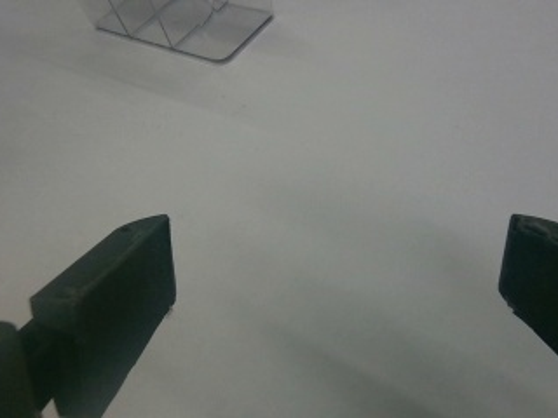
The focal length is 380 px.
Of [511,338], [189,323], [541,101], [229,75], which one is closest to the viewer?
[511,338]

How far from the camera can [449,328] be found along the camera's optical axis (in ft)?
0.409

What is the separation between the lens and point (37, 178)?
0.667 ft

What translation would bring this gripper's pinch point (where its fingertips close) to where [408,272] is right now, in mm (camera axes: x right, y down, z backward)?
(33, 17, -26)

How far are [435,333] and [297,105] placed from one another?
0.426 ft

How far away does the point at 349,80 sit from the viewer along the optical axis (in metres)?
0.204

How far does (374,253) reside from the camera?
0.145m

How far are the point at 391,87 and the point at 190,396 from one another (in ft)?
0.552

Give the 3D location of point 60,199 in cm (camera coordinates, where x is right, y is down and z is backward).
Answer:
(-10.7, -0.5, -19.2)

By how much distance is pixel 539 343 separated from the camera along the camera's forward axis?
116mm

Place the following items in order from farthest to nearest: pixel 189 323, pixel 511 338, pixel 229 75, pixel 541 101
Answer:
pixel 229 75
pixel 541 101
pixel 189 323
pixel 511 338

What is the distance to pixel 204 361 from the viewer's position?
134mm

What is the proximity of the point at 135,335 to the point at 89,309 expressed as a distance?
0.019m

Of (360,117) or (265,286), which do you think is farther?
(360,117)

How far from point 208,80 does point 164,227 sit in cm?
15.7

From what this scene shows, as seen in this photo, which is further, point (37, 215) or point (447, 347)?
point (37, 215)

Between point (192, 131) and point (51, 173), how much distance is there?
76 millimetres

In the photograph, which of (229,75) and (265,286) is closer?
(265,286)

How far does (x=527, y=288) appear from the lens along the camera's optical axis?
0.082 m

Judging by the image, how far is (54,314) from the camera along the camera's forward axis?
0.061m

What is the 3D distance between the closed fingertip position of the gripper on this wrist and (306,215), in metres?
0.049

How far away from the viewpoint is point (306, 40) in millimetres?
232

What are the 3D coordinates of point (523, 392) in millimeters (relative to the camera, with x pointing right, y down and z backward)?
(74, 56, -110)

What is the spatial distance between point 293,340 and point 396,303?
0.039 meters

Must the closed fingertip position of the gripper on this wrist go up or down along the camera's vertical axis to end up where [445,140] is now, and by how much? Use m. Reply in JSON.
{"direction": "up", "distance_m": 0.038}

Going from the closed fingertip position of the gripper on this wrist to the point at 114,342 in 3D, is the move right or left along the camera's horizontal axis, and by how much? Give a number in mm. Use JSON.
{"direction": "left", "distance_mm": 46}

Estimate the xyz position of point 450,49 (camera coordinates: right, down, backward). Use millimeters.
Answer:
(95, -89, -204)
